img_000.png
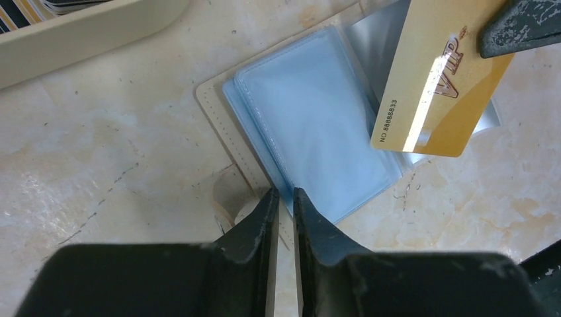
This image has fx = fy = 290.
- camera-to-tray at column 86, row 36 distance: 3.9 inches
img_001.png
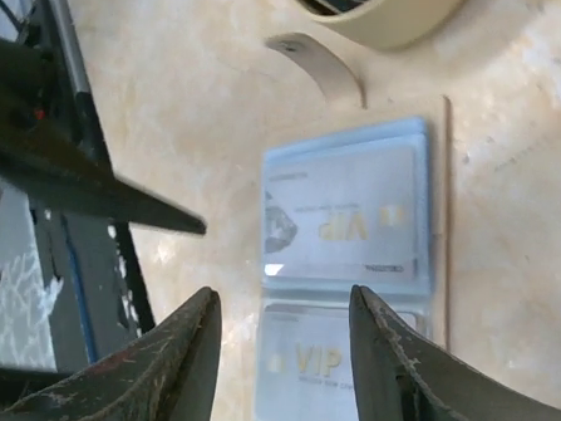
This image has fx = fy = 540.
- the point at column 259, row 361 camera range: 10.6 inches
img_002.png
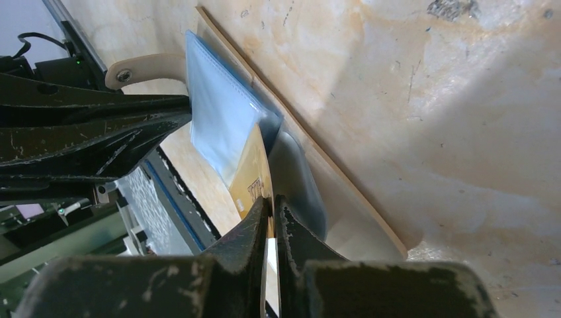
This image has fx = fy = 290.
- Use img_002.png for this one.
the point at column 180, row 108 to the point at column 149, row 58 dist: 1.6 inches
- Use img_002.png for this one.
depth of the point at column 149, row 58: 7.7 inches
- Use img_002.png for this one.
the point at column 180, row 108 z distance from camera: 7.6 inches
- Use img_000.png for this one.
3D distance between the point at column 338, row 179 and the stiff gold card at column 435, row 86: 2.7 inches
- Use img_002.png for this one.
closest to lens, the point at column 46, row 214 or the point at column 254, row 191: the point at column 254, row 191
